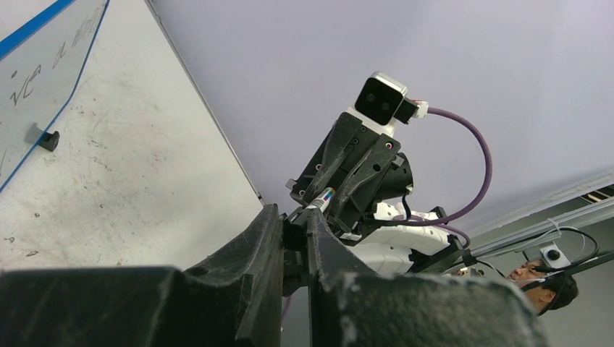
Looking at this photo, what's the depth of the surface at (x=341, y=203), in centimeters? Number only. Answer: 22.6
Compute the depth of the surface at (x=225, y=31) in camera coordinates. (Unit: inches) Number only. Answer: 32.1
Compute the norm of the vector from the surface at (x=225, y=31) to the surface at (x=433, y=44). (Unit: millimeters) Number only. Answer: 518
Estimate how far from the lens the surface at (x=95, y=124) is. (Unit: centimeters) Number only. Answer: 46.6
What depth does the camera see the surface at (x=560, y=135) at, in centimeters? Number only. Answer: 69.6
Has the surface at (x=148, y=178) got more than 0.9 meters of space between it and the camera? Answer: No.
